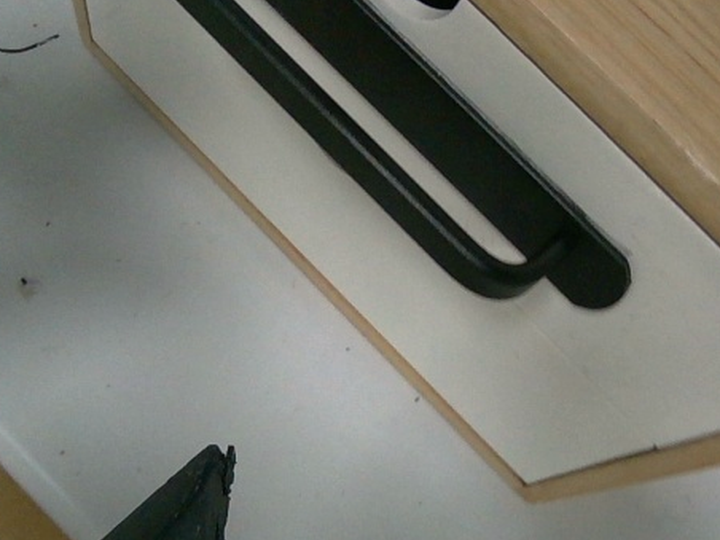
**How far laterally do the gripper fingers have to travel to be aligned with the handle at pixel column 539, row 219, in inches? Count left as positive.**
-1.2

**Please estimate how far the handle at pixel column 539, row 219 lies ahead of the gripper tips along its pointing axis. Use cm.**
10.1

